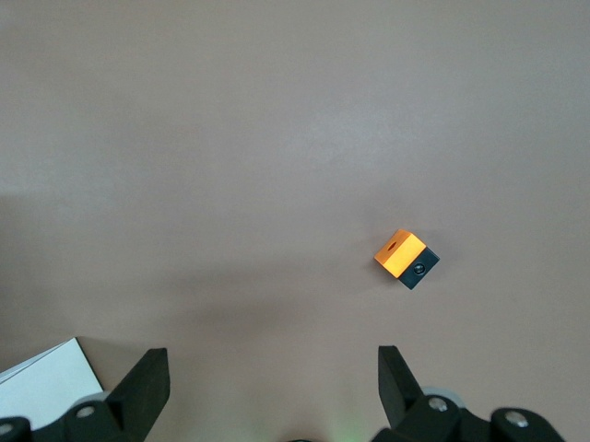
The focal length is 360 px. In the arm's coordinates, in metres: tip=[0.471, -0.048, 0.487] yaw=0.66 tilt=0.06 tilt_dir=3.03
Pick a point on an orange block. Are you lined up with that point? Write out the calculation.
Orange block: at (402, 257)
Spot straight below the gripper: (299, 234)
Gap right in the image ≈ 0.167 m
Gap up in the image ≈ -0.031 m
Image right, in the arm's axes = (cos(yaw), sin(yaw)) = (cos(0.66), sin(0.66)) = (0.790, 0.613)
Image up, in the arm's axes = (-sin(yaw), cos(yaw)) = (-0.613, 0.790)
Move = gap right * image right + gap up * image up = 0.167 * (0.790, 0.613) + (-0.031) * (-0.613, 0.790) = (0.151, 0.078) m
New position = tip + move = (0.471, -0.048) + (0.151, 0.078) = (0.622, 0.030) m
Distance to move = sqrt(0.151^2 + 0.078^2) = 0.170 m
Lined up (within 0.02 m)? 0.170 >= 0.02, so no
